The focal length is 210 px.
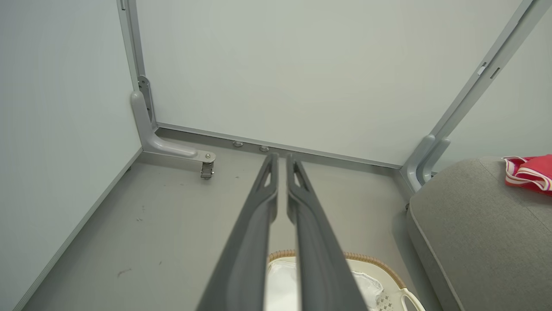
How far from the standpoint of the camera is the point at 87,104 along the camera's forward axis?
399 millimetres

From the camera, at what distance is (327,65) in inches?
24.27

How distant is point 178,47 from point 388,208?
2.919 ft

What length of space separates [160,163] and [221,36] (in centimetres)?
46.1

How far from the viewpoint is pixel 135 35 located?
0.56m

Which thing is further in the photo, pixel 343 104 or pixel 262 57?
pixel 343 104

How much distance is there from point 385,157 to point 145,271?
2.847 feet

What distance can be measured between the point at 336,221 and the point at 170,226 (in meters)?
0.51

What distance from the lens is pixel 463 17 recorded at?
0.52 metres

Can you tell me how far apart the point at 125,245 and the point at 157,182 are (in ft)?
0.71

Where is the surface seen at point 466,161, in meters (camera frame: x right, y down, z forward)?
(0.483, -0.007, 0.514)

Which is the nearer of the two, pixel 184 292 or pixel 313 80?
pixel 184 292

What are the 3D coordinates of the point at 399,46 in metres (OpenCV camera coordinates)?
(0.347, -0.336, 0.577)

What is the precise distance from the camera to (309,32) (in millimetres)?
563

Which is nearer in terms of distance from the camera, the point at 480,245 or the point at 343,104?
the point at 480,245

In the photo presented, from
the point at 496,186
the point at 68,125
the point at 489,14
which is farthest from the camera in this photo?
the point at 489,14

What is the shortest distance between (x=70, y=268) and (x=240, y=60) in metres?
0.67

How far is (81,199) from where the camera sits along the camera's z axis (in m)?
0.43

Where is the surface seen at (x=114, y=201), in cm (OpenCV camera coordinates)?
(-46.6, 10.7, 58.5)

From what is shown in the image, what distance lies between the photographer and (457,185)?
0.49 m

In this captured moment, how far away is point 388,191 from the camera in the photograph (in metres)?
0.86

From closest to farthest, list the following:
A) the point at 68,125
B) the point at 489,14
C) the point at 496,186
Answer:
the point at 68,125, the point at 496,186, the point at 489,14

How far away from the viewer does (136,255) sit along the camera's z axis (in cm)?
49.5
